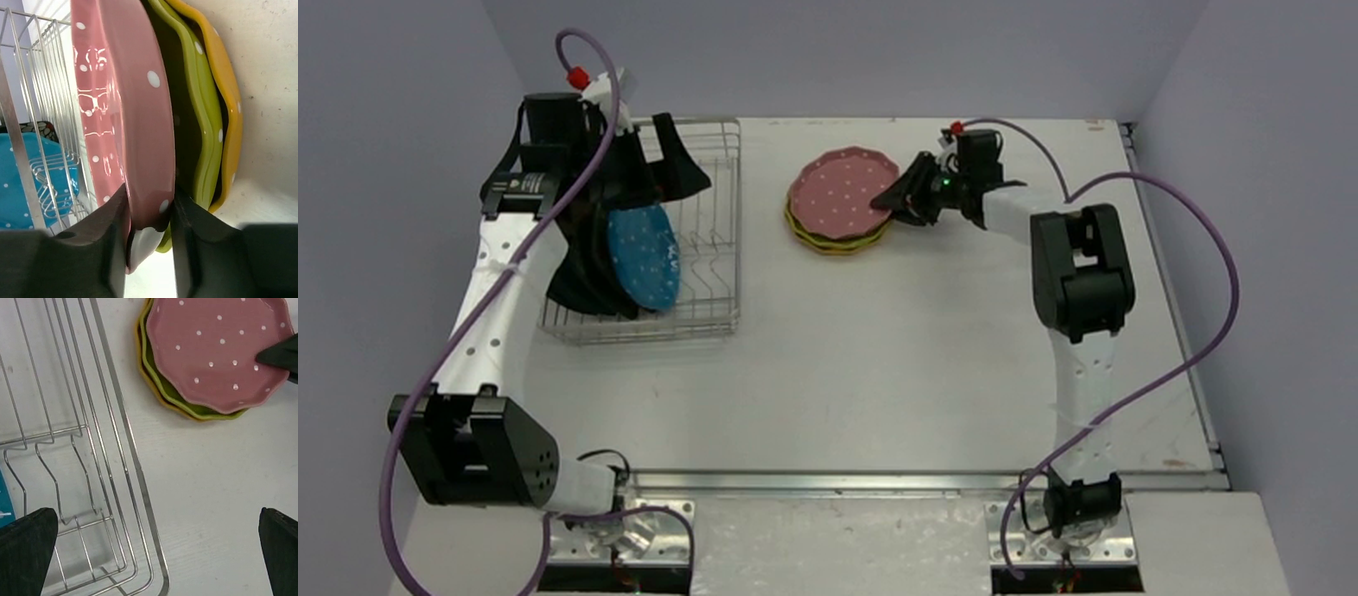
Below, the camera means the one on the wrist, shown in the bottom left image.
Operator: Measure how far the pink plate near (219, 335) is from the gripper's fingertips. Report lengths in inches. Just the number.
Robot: 13.7
